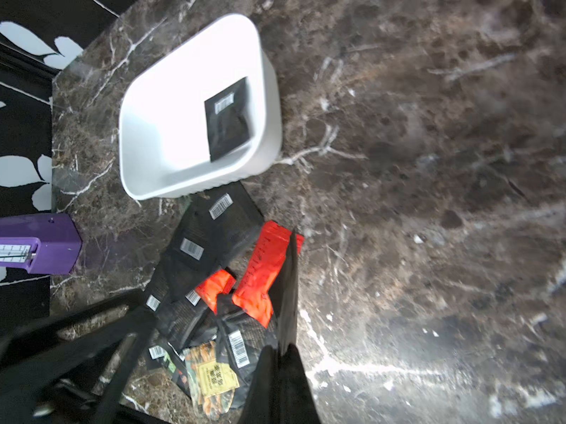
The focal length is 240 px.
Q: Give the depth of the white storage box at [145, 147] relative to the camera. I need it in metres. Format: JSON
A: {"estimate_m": 0.363}
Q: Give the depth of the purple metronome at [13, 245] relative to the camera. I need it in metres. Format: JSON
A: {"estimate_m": 0.424}
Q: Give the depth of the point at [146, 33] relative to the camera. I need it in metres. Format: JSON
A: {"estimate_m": 0.437}
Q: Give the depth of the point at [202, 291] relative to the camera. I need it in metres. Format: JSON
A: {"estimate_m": 0.318}
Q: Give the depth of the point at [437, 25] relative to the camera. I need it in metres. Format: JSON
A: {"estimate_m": 0.231}
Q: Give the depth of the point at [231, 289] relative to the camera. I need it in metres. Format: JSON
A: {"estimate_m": 0.312}
